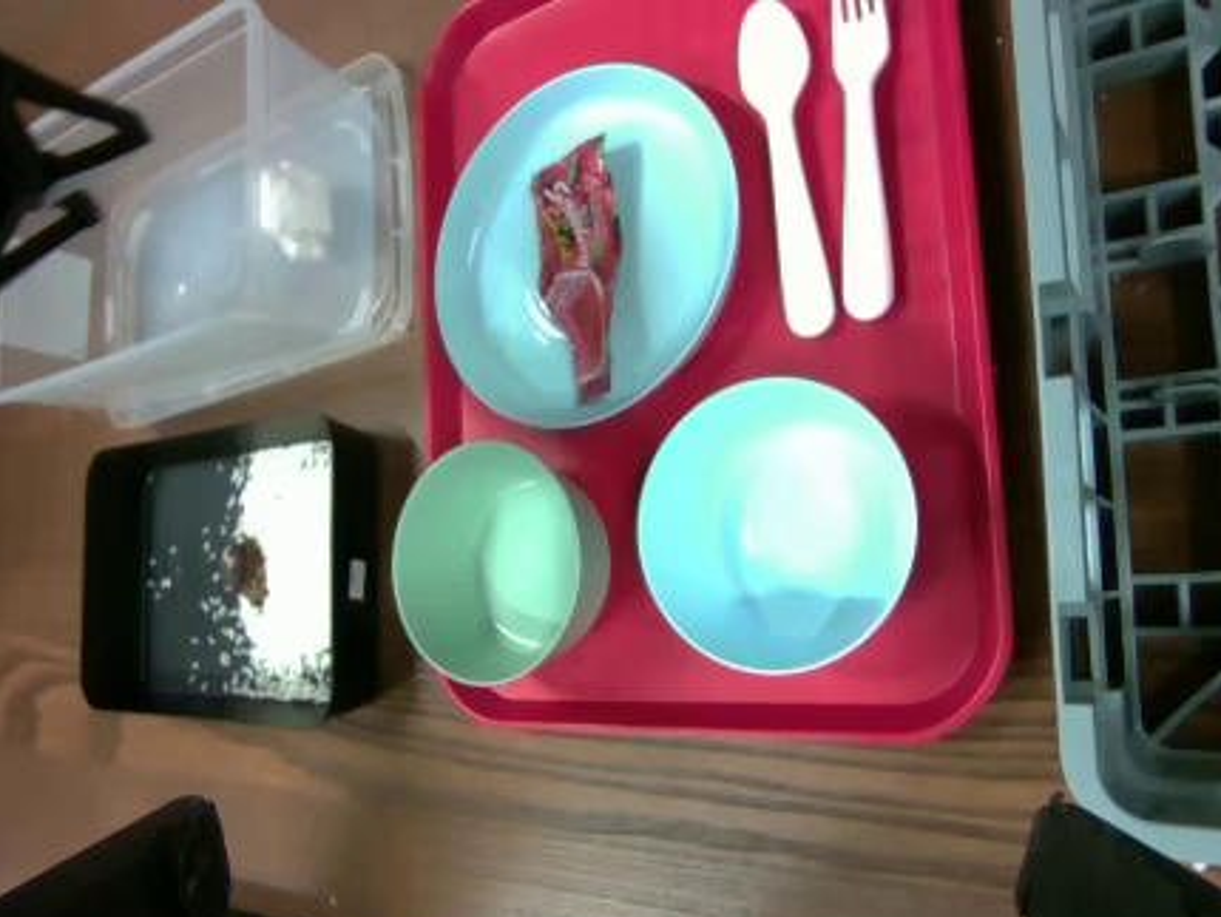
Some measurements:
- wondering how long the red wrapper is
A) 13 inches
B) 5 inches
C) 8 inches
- B)
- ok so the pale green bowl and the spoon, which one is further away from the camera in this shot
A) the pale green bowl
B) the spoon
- A)
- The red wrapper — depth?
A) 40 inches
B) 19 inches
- B)
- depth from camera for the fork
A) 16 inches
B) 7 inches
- A)
